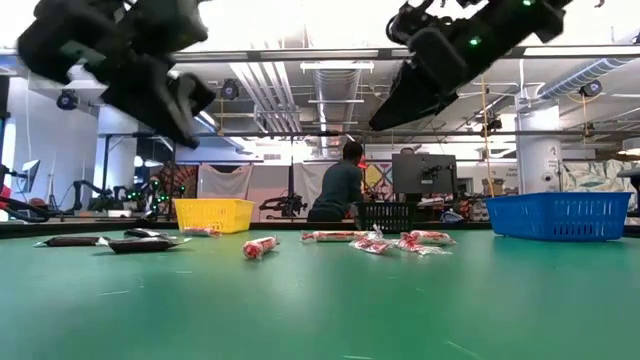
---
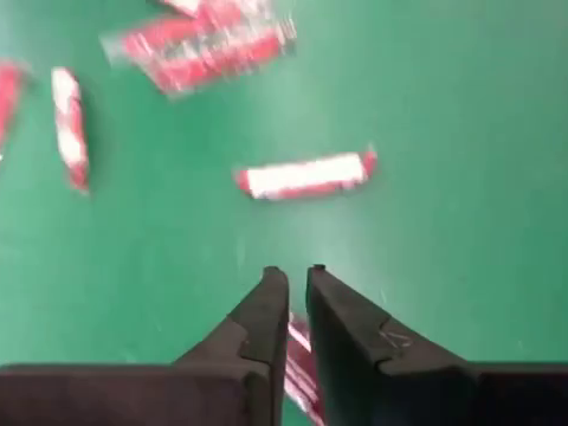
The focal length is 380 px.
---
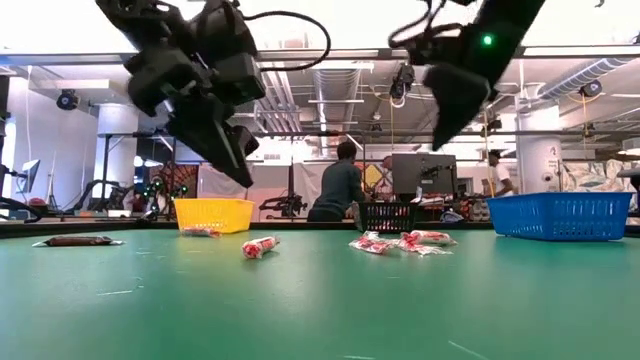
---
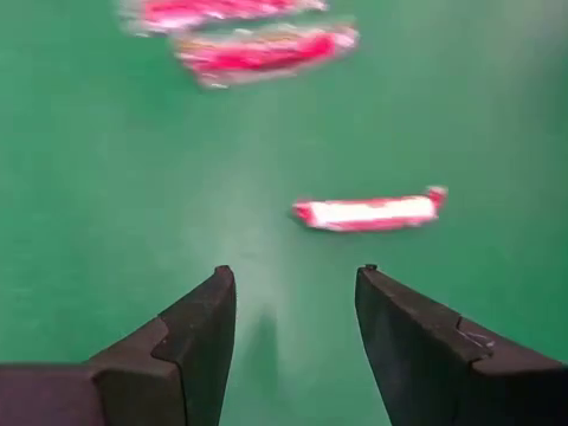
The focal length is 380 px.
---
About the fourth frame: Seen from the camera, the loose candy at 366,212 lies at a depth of 0.186 m.
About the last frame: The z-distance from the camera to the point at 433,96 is 0.232 m.
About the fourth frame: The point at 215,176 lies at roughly 0.183 m from the camera.
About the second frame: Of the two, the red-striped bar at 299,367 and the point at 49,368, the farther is the red-striped bar at 299,367.
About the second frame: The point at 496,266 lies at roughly 0.206 m from the camera.
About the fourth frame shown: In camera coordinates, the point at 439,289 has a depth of 0.194 m.
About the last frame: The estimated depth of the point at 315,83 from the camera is 0.214 m.
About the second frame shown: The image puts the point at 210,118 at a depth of 0.238 m.
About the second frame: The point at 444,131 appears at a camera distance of 0.232 m.
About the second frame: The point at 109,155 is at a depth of 0.230 m.
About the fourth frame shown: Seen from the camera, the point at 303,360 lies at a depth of 0.168 m.
